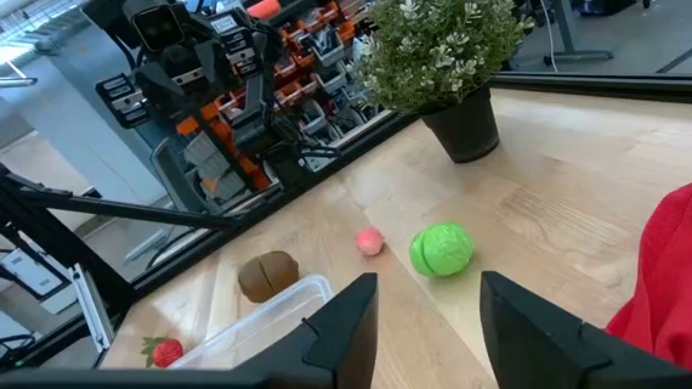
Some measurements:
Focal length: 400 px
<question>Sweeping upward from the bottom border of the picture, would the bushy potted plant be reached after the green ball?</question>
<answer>Yes.</answer>
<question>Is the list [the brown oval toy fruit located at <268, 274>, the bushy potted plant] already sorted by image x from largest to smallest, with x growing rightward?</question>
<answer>No.</answer>
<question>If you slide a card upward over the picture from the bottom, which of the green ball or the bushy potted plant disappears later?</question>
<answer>The bushy potted plant.</answer>
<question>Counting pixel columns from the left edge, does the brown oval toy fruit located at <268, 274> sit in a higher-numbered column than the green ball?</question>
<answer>No.</answer>
